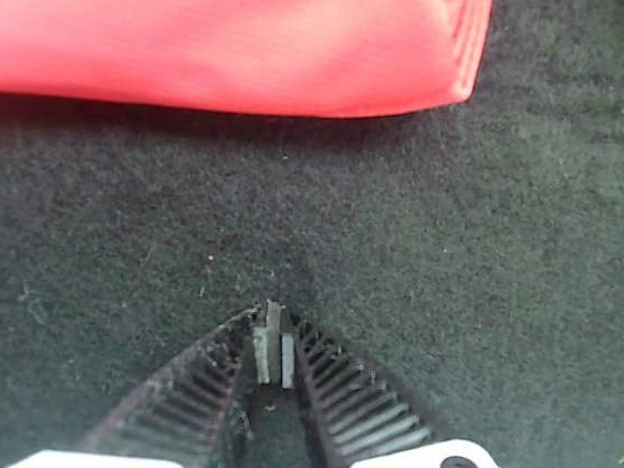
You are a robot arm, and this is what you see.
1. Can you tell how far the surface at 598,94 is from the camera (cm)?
11.9
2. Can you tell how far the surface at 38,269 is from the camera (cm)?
12.1
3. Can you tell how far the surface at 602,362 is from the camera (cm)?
12.6
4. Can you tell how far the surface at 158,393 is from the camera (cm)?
9.1
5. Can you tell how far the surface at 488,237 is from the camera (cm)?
12.3
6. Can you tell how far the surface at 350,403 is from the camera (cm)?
9.1
